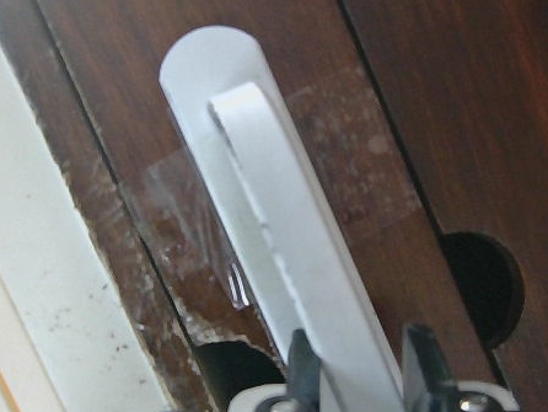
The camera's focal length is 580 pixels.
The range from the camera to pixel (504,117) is 172 millimeters.
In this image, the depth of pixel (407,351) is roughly 135 millimeters.
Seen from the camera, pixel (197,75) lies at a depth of 160 millimeters.
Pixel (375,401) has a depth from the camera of 131 millimeters.
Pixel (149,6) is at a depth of 163 millimeters.
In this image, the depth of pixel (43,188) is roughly 167 millimeters.
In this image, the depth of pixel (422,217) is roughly 170 millimeters.
